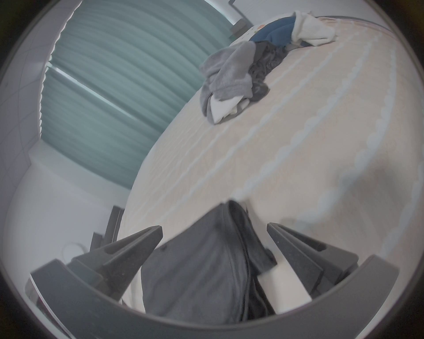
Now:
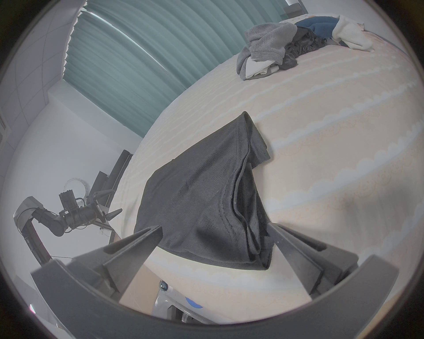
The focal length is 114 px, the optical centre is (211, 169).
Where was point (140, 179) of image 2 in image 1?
hidden
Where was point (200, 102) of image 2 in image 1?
[174, 157]
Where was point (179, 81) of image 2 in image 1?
[152, 128]
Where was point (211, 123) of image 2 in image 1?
[191, 194]
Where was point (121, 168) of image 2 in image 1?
[115, 226]
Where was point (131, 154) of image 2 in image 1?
[122, 209]
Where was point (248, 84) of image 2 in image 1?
[220, 130]
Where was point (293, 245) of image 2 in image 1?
on the gripper
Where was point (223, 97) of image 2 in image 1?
[197, 152]
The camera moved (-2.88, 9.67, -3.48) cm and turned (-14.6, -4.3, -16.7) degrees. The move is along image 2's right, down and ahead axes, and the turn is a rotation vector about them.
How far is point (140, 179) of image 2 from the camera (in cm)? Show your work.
Match in image 1: hidden, so can't triangulate
Depth ≈ 45.7 cm
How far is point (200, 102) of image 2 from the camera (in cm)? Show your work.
Match in image 1: (174, 157)
Lens distortion: too large to triangulate
Depth ≈ 44.6 cm
